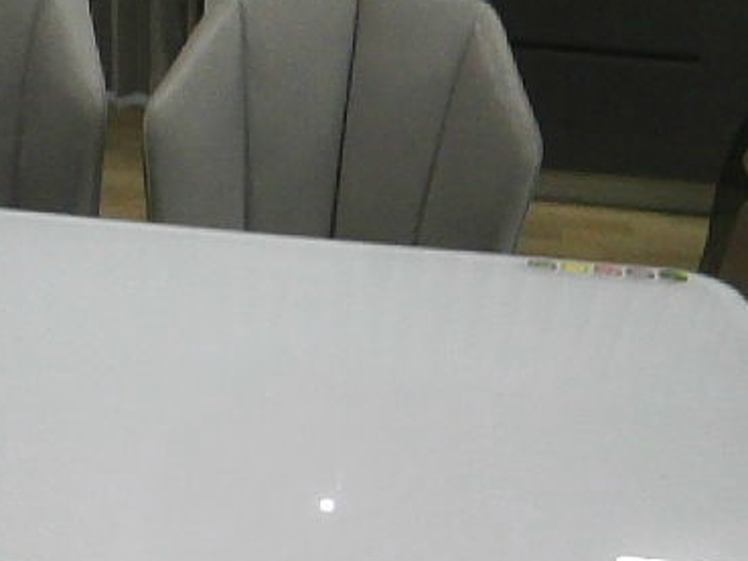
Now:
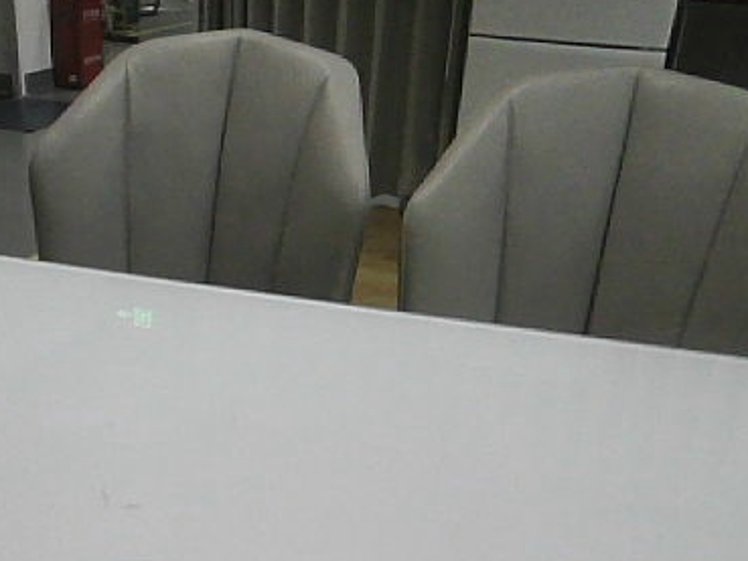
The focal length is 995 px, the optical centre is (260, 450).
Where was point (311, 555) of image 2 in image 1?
[60, 494]
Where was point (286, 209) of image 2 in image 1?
[22, 116]
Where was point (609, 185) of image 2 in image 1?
[343, 83]
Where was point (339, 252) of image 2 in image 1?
[81, 158]
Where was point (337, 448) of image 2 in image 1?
[84, 378]
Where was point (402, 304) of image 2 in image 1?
[152, 214]
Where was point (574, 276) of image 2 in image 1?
[317, 177]
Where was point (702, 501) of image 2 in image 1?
[430, 400]
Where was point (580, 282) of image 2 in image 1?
[324, 183]
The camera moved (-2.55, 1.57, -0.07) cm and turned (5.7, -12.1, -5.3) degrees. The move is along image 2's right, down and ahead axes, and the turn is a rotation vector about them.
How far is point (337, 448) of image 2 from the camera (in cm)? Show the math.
In image 1: (84, 378)
Lens distortion: small
Without the rotation = (84, 378) rotated by (-5.7, 12.1, 5.3) degrees = (299, 472)
Shift in x = 299 - 337 = -38 px
Pixels from centre = 299 - 260 = 39 px
Depth = (focal length * move right - pixels from centre * move ahead) / shift = (995 * (-2.55) - 39 * (-0.07)) / (-38) = (-2537.25 - (-2.73)) / (-38) = -2534.52 / (-38) = 66.7 cm
